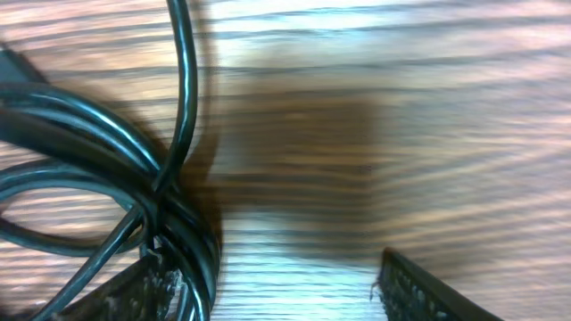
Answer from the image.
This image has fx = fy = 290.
Before grasping the black USB plug, what lateral and vertical alignment move is needed? Answer in centimetres. Reply in plain English. -> Slide 8.1 centimeters left and 5.9 centimeters up.
How far should the end effector advance along its axis to be level with the black USB plug? Answer in centimetres. Reply in plain English. -> Estimated 1.9 centimeters.
